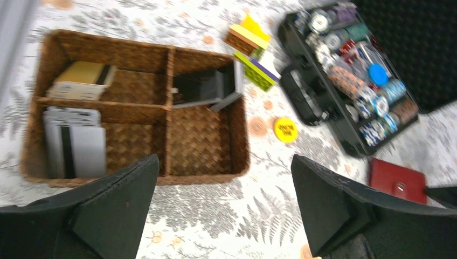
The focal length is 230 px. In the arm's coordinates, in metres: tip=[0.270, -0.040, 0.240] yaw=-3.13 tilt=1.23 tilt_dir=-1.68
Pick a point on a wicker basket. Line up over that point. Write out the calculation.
Wicker basket: at (195, 137)
Where the gripper would land: (179, 191)
Offset right in the image ≈ 0.020 m
Offset up in the image ≈ 0.089 m
Image right, in the arm's axes = (cos(yaw), sin(yaw)) = (cos(-3.13), sin(-3.13)) = (-1.000, -0.012)
Image up, in the arm's axes = (-sin(yaw), cos(yaw)) = (0.012, -1.000)
Move = offset right · image right + offset up · image up = 0.020 · (-1.000, -0.012) + 0.089 · (0.012, -1.000) = (-0.019, -0.089) m
Goal = tip + move = (0.270, -0.040) + (-0.019, -0.089) = (0.251, -0.129) m
Distance to move = √((-0.019)² + (-0.089)²) = 0.091 m
Lined up already (within 0.02 m)? 0.091 ≥ 0.02, so no
